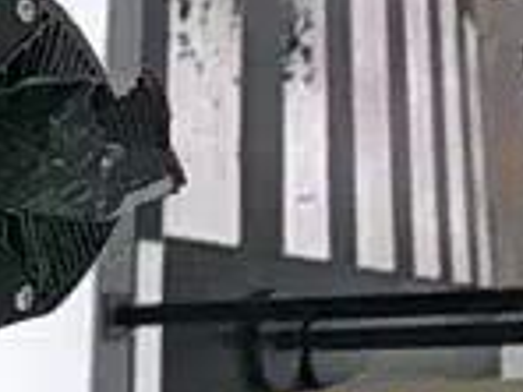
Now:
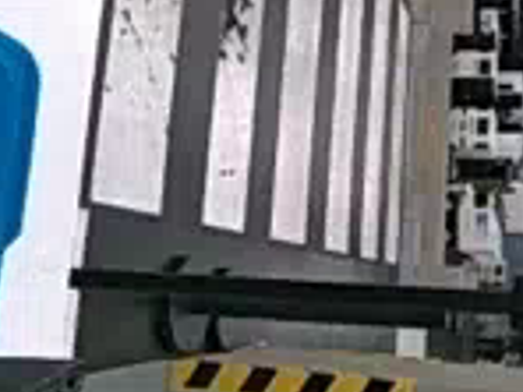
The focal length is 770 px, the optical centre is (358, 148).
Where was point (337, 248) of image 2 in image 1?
[428, 274]
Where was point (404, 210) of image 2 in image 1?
[494, 231]
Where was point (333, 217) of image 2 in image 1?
[422, 240]
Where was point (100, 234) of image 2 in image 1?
[176, 271]
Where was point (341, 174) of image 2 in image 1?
[424, 196]
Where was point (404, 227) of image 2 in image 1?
[496, 250]
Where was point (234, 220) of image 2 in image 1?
[319, 249]
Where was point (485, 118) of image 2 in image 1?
out of view
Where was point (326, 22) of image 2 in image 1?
[392, 39]
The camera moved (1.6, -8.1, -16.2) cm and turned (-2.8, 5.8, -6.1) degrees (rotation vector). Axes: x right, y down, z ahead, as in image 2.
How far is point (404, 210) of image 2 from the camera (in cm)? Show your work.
Match in image 1: (494, 231)
Lens distortion: small
Without the rotation = (494, 231) rotated by (2.8, -5.8, 6.1) degrees = (407, 202)
Disparity in y = 202 - 210 = -8 px, too small to triangulate
Estimated depth ≈ 693.2 cm
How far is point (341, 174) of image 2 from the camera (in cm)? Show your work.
Match in image 1: (424, 196)
Lens distortion: small
Without the rotation = (424, 196) rotated by (2.8, -5.8, 6.1) degrees = (343, 161)
Disparity in y = 161 - 174 = -13 px
Pixels from centre = 161 - 148 = 13 px
Depth = (focal length × move down - pixels from centre × move ahead) / disparity = (770 × (-8.1) - 13 × (-16.2)) / (-13) = (-6237 - (-210.6)) / (-13) = -6026.4 / (-13) = 463.6 cm
